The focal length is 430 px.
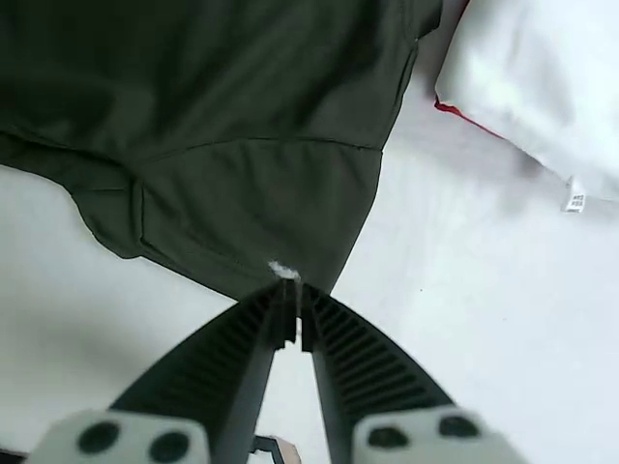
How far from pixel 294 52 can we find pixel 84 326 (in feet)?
0.652

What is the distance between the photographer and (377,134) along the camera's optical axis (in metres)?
0.237

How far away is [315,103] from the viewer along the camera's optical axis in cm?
23.1

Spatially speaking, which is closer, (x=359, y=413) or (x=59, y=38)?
(x=359, y=413)

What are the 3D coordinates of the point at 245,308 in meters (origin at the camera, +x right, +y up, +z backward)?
(-0.020, -0.021, -0.118)

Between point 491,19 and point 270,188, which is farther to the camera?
point 270,188

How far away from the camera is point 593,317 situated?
0.881ft

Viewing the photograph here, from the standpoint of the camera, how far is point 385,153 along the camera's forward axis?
0.792ft

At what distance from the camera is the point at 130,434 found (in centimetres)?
7.3

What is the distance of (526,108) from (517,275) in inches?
4.35

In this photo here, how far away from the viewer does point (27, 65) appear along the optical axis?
0.224 meters

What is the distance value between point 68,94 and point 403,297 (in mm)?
215

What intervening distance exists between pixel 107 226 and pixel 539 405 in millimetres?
287

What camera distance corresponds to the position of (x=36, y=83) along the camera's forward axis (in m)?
0.225

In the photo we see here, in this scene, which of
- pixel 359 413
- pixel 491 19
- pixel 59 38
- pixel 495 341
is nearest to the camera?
pixel 359 413

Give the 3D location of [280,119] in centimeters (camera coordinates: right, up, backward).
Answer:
(-2.1, 6.1, -23.4)

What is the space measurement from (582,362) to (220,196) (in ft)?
0.806

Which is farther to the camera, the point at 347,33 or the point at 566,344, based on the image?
the point at 566,344

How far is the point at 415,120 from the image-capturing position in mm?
238

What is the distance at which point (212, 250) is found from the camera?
0.824 feet

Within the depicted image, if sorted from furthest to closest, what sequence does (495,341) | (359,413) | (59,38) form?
1. (495,341)
2. (59,38)
3. (359,413)

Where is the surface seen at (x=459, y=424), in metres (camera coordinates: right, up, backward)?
(0.025, -0.034, -0.077)

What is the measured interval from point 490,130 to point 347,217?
0.283 ft
